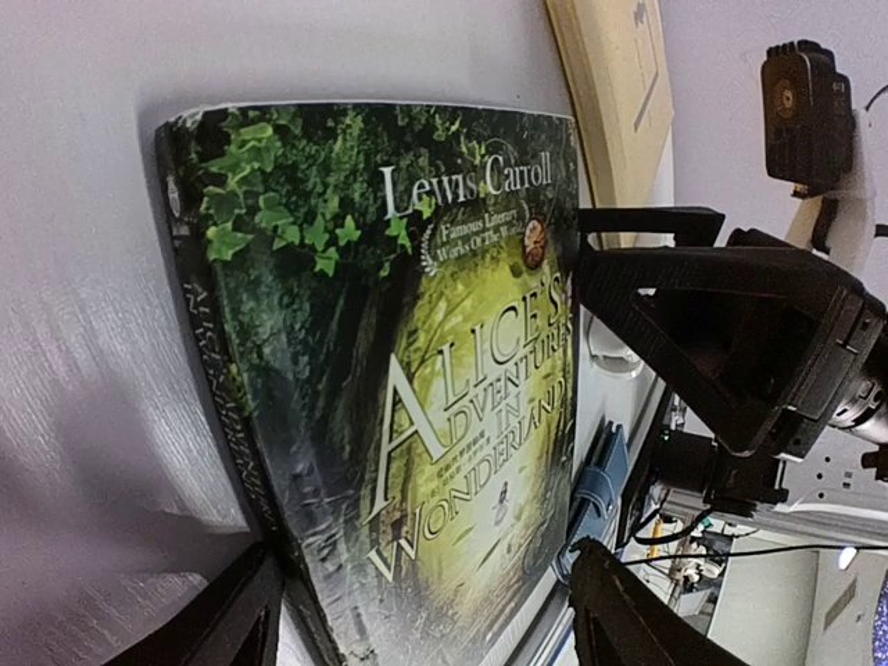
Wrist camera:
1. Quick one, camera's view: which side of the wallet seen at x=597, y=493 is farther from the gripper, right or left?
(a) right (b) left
(a)
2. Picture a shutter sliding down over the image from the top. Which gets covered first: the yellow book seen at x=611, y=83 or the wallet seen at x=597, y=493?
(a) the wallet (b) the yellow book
(b)
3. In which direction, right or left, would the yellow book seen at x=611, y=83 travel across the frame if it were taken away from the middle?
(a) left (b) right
(b)
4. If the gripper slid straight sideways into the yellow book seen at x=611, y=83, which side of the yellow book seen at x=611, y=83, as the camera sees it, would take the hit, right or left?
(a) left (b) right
(a)
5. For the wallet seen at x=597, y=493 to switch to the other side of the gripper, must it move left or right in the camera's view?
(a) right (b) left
(b)
